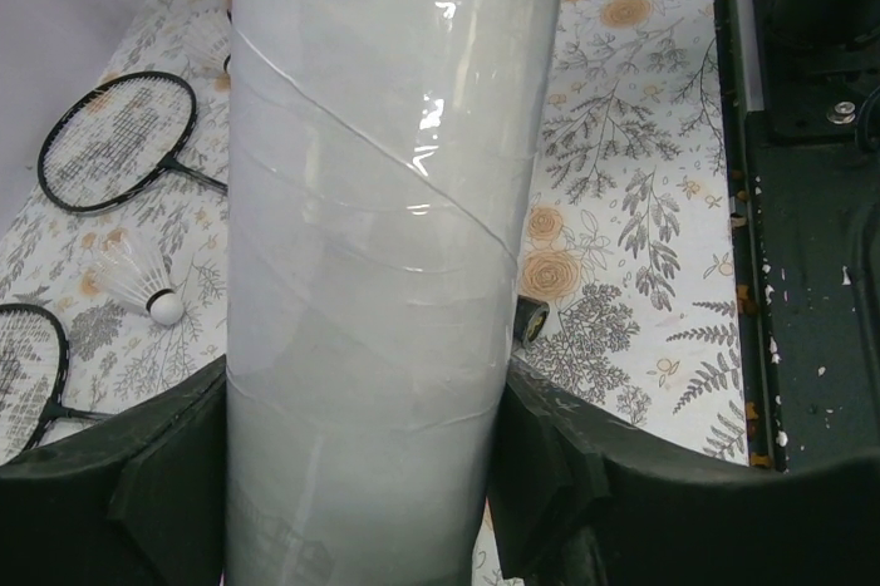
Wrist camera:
Input: If the white shuttlecock near x=129, y=271 rolls and bumps the long white tube near x=388, y=72, does the long white tube near x=388, y=72 get pushed right or left as the camera sees it?
Output: right
Input: Someone behind the camera is looking at the long white tube near x=388, y=72. Which way should they turn their head to see the white shuttlecock near x=129, y=271, left or right?
Output: left
Input: Of the statements the long white tube near x=388, y=72 is nearer or the white shuttlecock near x=129, y=271 is nearer, regarding closeness to the lens, which one holds?
Output: the long white tube is nearer
Input: If the white shuttlecock near x=129, y=271 and the long white tube near x=388, y=72 swapped places, would the white shuttlecock near x=129, y=271 look bigger to the camera afterward?
Output: yes
